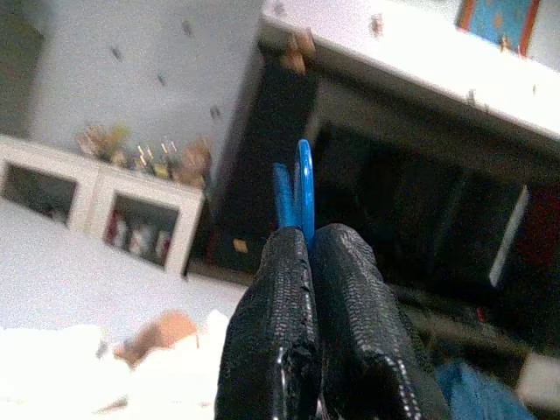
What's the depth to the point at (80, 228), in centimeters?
121

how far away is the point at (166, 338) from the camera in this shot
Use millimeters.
376

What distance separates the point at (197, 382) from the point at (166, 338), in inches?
3

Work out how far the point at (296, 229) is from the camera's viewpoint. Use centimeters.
9

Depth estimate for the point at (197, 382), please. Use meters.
0.31

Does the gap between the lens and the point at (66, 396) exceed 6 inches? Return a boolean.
True

